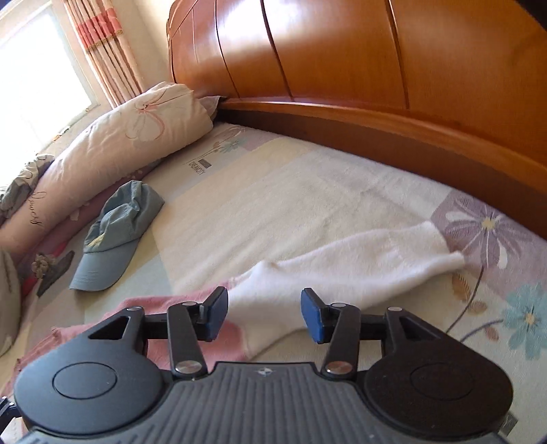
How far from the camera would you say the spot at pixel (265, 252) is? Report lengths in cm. 27.3 cm
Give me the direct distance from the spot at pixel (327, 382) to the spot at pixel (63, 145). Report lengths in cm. 256.5 cm
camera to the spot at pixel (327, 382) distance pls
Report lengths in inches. 2.0 in
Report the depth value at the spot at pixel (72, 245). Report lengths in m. 0.566 m
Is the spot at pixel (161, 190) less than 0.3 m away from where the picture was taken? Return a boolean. false
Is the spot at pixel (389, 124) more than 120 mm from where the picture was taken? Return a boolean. true
